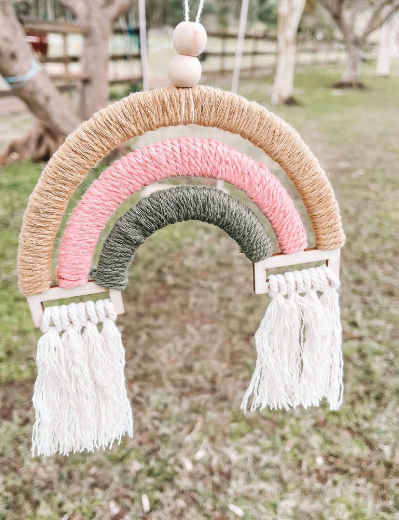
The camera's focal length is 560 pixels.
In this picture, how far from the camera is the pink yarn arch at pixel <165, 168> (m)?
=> It's roughly 0.331m from the lens.
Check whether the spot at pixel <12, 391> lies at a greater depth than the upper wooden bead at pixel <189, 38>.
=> Yes.
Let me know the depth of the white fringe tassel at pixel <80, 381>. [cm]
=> I'd say 36.8cm.
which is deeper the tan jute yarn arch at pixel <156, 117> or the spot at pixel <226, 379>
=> That would be the spot at pixel <226, 379>.
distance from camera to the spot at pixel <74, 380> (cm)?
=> It's roughly 37.0cm from the lens.
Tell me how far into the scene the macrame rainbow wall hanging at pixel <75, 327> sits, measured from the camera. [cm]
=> 35.4cm from the camera.
